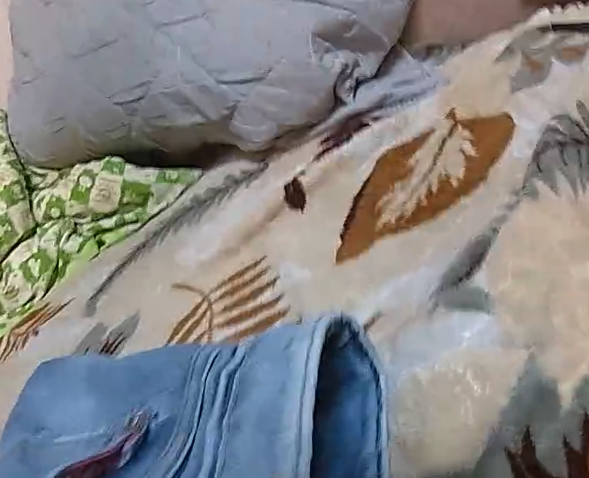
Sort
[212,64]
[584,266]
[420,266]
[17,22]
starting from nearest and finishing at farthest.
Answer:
[584,266] → [420,266] → [212,64] → [17,22]

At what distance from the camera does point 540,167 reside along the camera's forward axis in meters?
0.257

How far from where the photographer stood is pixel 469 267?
22.2cm

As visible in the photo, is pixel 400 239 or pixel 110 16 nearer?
pixel 400 239

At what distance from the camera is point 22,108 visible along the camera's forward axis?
2.076ft

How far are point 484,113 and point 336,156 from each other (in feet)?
0.413

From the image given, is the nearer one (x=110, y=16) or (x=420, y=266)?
(x=420, y=266)

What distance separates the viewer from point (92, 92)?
1.756 ft

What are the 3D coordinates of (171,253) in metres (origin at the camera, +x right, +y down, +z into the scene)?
(-0.112, 0.011, 0.447)

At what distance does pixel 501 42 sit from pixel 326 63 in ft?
0.644

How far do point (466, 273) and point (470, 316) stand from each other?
0.038 meters

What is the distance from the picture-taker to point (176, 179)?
0.560 m

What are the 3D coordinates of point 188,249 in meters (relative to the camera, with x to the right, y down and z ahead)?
(-0.092, 0.008, 0.429)

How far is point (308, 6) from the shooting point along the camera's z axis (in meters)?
0.442

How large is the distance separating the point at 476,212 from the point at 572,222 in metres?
0.063

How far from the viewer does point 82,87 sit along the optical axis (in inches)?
21.47

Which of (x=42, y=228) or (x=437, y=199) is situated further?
(x=42, y=228)

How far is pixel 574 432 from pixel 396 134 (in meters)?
0.288

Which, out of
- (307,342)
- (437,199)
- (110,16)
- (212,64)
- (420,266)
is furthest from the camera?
(110,16)

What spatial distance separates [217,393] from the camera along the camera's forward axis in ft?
0.560

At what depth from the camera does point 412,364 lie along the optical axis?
0.582 ft

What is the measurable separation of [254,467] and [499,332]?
0.104 m

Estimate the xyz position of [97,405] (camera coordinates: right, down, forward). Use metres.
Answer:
(-0.092, 0.075, 0.208)
